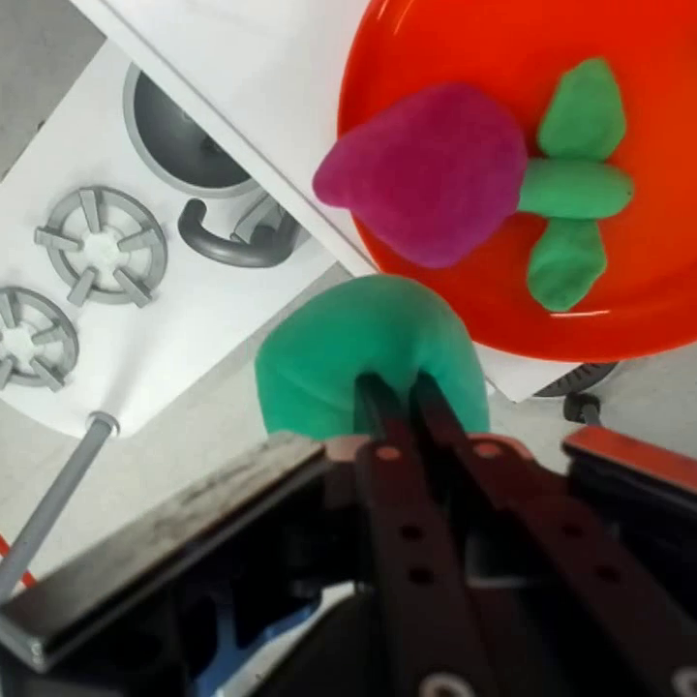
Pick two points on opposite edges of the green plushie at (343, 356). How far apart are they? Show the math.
Real size ~ 5.5 cm
Edge pixels: (256, 361), (474, 351)
Apparent size = sqrt((474 - 256)**2 + (361 - 351)**2) = 218 px
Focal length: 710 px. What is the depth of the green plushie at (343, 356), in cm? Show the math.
Distance from the camera = focal length * real size / apparent size = 710 * 5.5 / 218 = 17.9 cm
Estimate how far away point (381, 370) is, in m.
0.165
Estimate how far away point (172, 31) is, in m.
0.269
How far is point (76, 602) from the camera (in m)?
0.091
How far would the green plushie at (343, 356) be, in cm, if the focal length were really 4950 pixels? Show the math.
Distance from the camera = focal length * real size / apparent size = 4950 * 5.5 / 218 = 124.9 cm
